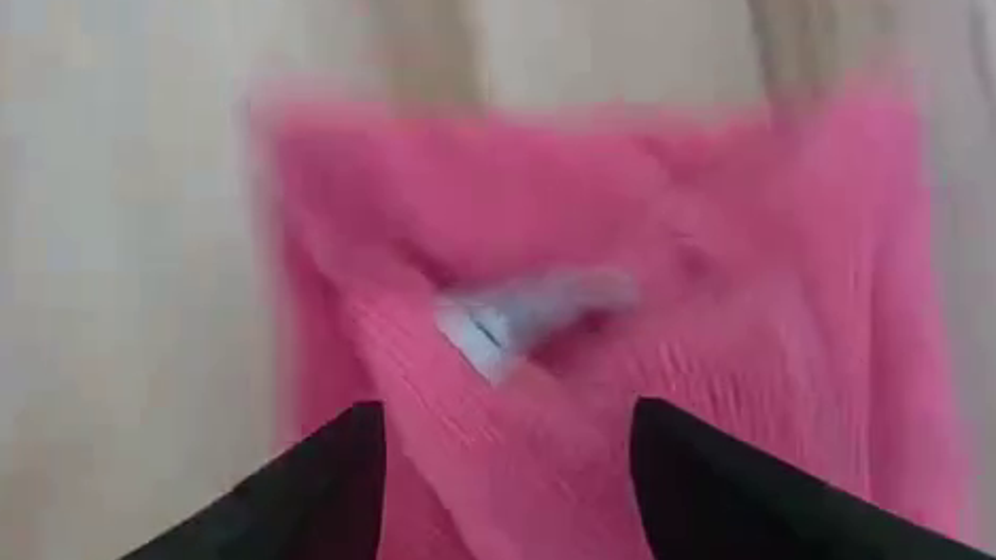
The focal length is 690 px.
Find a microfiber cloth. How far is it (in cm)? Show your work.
Position in the image: (754, 215)
Edges: (292, 405), (950, 384)
Span in pixels = √((950 - 292)² + (405 - 384)²) = 658 px
Actual span ≈ 14.6 cm
Depth = focal length × actual span / span in pixels = 690 × 14.6 / 658 = 15.3 cm
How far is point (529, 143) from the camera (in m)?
0.155
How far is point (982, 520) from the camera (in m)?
0.152
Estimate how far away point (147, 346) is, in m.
0.151
